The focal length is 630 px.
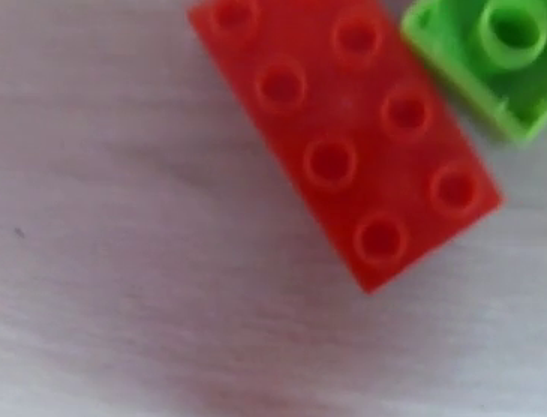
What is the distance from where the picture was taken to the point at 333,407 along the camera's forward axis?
134mm

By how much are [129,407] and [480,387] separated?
0.080 meters

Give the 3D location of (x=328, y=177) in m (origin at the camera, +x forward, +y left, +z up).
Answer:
(0.110, -0.010, 0.005)

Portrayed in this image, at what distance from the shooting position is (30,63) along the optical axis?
137 millimetres

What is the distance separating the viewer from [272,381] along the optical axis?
0.442 feet

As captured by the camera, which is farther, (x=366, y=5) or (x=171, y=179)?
(x=171, y=179)

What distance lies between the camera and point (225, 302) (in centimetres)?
13.5

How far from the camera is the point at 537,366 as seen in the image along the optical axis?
130 mm

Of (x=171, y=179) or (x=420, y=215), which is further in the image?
(x=171, y=179)

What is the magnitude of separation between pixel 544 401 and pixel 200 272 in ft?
0.273

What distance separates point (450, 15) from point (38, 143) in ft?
0.306

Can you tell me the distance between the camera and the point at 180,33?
5.26 inches

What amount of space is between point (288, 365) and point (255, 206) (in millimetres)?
35

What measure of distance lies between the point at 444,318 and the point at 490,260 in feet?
0.053

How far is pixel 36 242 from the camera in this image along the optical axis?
0.138 metres

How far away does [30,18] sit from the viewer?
0.447 feet

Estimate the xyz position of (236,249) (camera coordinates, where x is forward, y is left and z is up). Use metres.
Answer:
(0.134, 0.008, -0.009)

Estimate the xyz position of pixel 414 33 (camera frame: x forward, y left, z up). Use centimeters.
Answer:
(10.6, -2.4, 3.1)

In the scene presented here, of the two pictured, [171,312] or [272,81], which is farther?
[171,312]

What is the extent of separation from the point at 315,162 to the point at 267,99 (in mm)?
14

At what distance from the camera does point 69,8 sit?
13.5 cm
